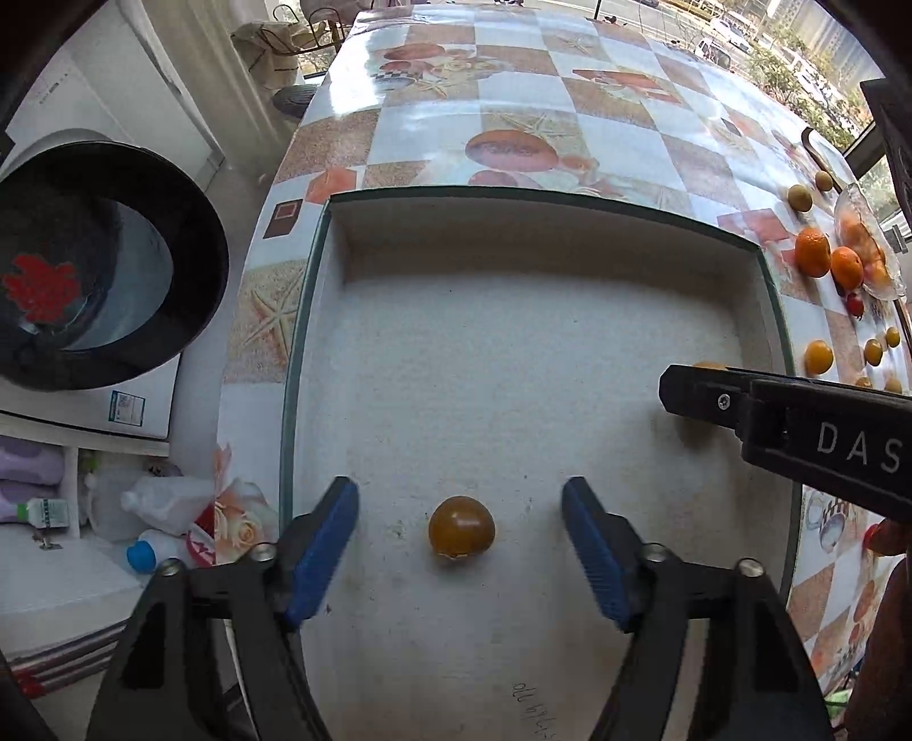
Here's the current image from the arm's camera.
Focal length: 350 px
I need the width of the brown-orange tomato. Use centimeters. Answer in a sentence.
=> My estimate is 2.2 centimetres.
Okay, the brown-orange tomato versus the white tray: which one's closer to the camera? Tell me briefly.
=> Going with the brown-orange tomato.
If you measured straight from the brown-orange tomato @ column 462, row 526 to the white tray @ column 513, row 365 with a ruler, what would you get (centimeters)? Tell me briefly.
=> Close to 6.5 centimetres.
